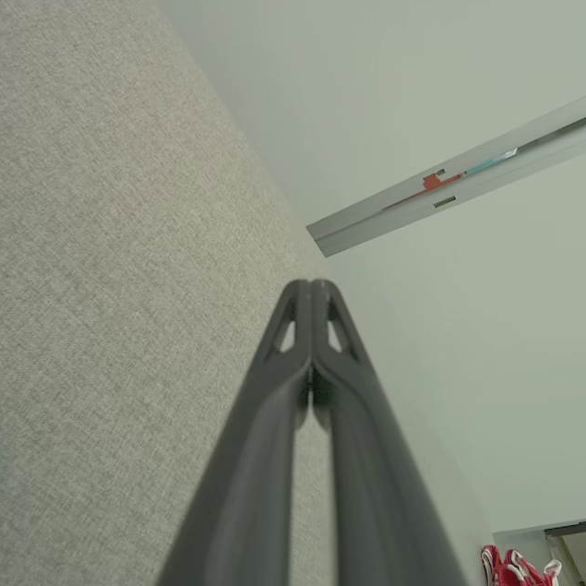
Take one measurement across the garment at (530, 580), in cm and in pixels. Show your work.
Actual span ≈ 7.5 cm
Edges: (487, 580), (556, 580)
Span in the image = 556 − 487 = 69 px
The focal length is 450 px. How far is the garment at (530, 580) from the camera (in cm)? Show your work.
Distance = focal length × actual span / span in the image = 450 × 7.5 / 69 = 48.9 cm
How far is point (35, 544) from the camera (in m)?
0.144
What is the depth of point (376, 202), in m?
0.758
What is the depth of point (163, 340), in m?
0.218
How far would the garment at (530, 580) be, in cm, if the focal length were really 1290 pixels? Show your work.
Distance = focal length × actual span / span in the image = 1290 × 7.5 / 69 = 140.2 cm
